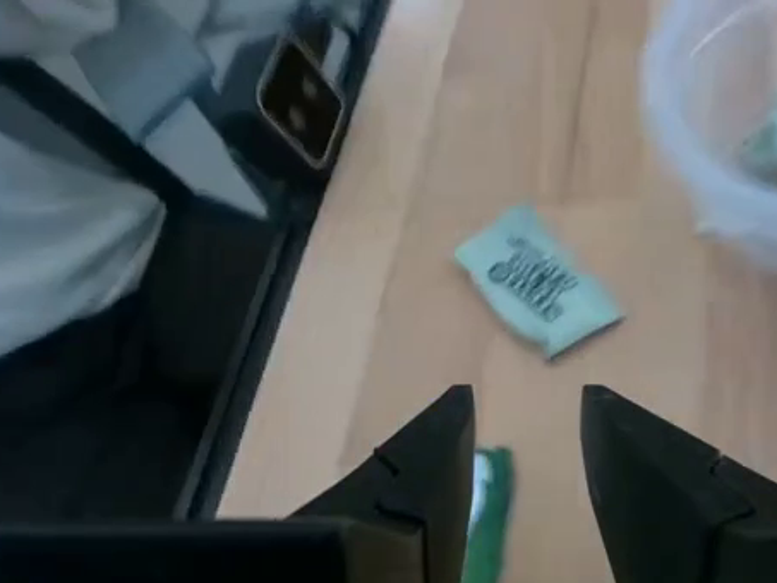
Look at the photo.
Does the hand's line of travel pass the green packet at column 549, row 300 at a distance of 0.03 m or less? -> Yep.
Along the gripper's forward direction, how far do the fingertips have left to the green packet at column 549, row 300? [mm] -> ~80 mm.
